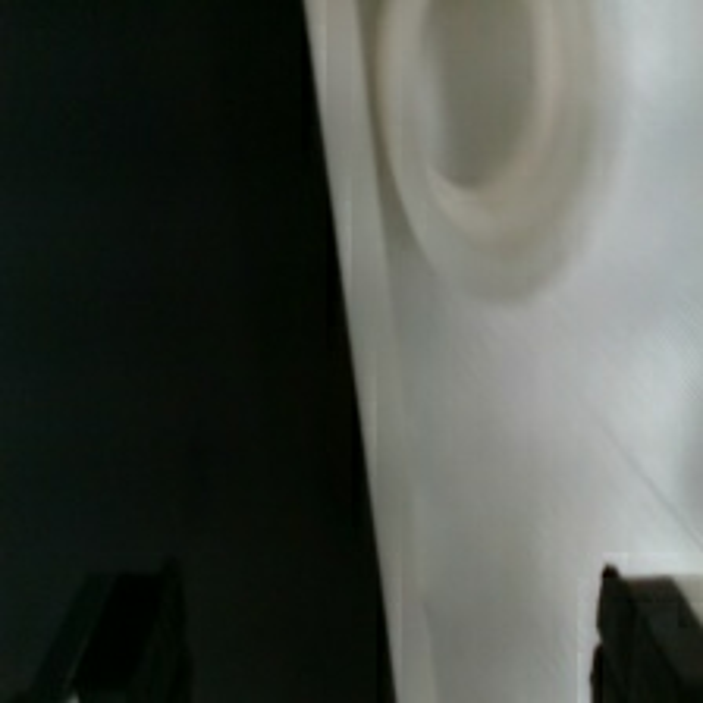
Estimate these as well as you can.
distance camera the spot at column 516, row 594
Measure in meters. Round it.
0.11 m
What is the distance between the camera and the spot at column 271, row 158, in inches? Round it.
4 in
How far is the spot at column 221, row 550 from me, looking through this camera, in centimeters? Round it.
11 cm
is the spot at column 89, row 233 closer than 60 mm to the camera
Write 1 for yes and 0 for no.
0
